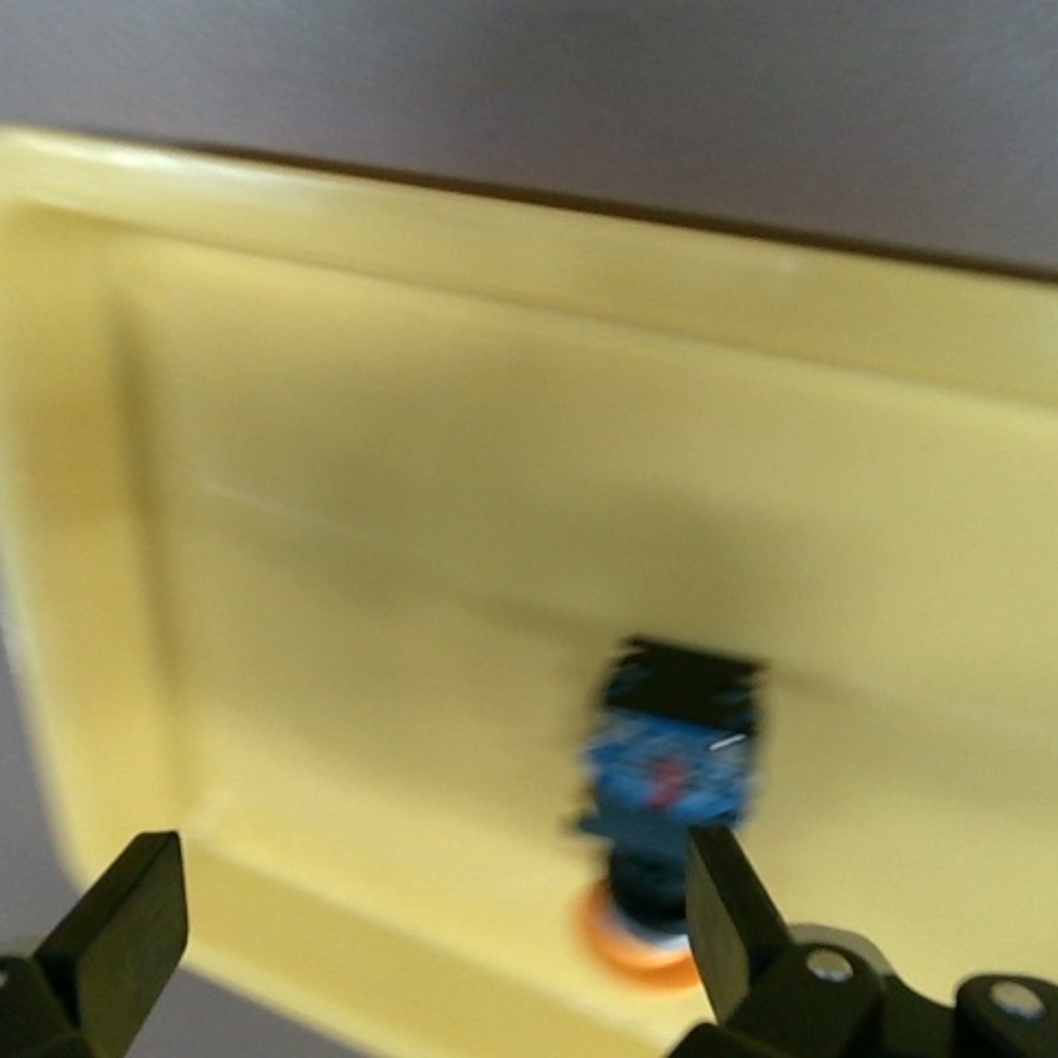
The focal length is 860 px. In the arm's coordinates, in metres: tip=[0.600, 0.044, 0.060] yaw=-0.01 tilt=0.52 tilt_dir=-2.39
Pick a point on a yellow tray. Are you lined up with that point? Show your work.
Yellow tray: pixel (347, 457)
Spot straight below the gripper: (541, 664)
Offset right in the image ≈ -0.049 m
Offset up in the image ≈ 0.050 m
Image right, in the arm's axes = (cos(yaw), sin(yaw)) = (cos(-0.01), sin(-0.01)) = (1.000, -0.010)
Image up, in the arm's axes = (-sin(yaw), cos(yaw)) = (0.010, 1.000)
Move = offset right × image right + offset up × image up = -0.049 × (1.000, -0.010) + 0.050 × (0.010, 1.000) = (-0.049, 0.050) m
Target = tip + move = (0.600, 0.044) + (-0.049, 0.050) = (0.551, 0.094) m
Length of the move = √((-0.049)² + 0.050²) = 0.070 m
Lined up (within 0.02 m)? 0.070 ≥ 0.02, so no
